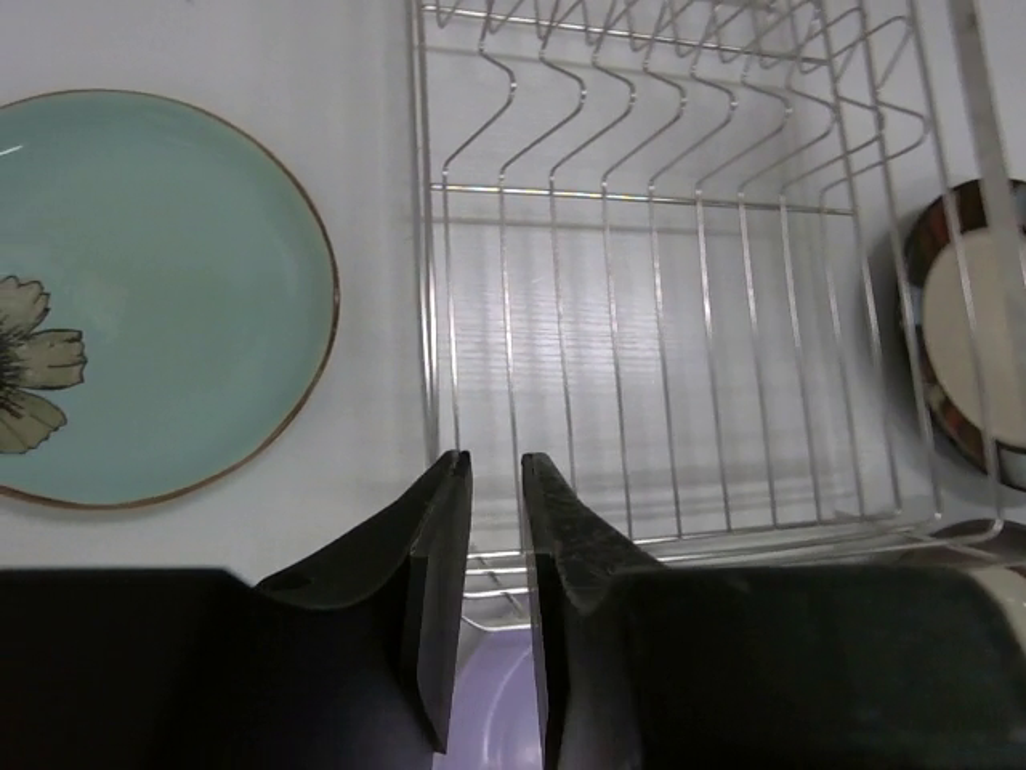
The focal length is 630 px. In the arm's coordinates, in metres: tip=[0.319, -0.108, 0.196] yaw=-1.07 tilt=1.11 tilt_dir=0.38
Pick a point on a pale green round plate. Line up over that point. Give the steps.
Pale green round plate: at (169, 279)
Going straight down, the gripper lands at: (421, 496)
Error right in the picture ≈ -0.128 m
Error up in the picture ≈ 0.103 m
Picture right, in the arm's axes = (cos(yaw), sin(yaw)) = (cos(-1.07), sin(-1.07)) = (0.480, -0.877)
Picture up, in the arm's axes = (-sin(yaw), cos(yaw)) = (0.877, 0.480)
Move = error right × picture right + error up × picture up = -0.128 × (0.480, -0.877) + 0.103 × (0.877, 0.480) = (0.029, 0.162) m
Target = tip + move = (0.319, -0.108) + (0.029, 0.162) = (0.348, 0.054) m
Distance to move = √(0.029² + 0.162²) = 0.165 m
Lined up already (within 0.02 m)? 0.165 ≥ 0.02, so no
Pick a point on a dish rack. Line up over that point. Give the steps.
Dish rack: at (675, 188)
Going straight down, the gripper lands at: (421, 496)
Error right in the picture ≈ 0.153 m
Error up in the picture ≈ 0.192 m
Picture right, in the arm's axes = (cos(yaw), sin(yaw)) = (cos(-1.07), sin(-1.07)) = (0.480, -0.877)
Picture up, in the arm's axes = (-sin(yaw), cos(yaw)) = (0.877, 0.480)
Move = error right × picture right + error up × picture up = 0.153 × (0.480, -0.877) + 0.192 × (0.877, 0.480) = (0.242, -0.042) m
Target = tip + move = (0.319, -0.108) + (0.242, -0.042) = (0.561, -0.150) m
Distance to move = √(0.242² + (-0.042)²) = 0.246 m
Lined up already (within 0.02 m)? 0.246 ≥ 0.02, so no
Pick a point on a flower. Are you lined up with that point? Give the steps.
Flower: at (37, 360)
Going straight down, the gripper lands at: (421, 496)
Error right in the picture ≈ -0.180 m
Error up in the picture ≈ 0.060 m
Picture right, in the arm's axes = (cos(yaw), sin(yaw)) = (cos(-1.07), sin(-1.07)) = (0.480, -0.877)
Picture up, in the arm's axes = (-sin(yaw), cos(yaw)) = (0.877, 0.480)
Move = error right × picture right + error up × picture up = -0.180 × (0.480, -0.877) + 0.060 × (0.877, 0.480) = (-0.034, 0.187) m
Target = tip + move = (0.319, -0.108) + (-0.034, 0.187) = (0.285, 0.079) m
Distance to move = √((-0.034)² + 0.187²) = 0.190 m
Lined up (within 0.02 m)? 0.190 ≥ 0.02, so no
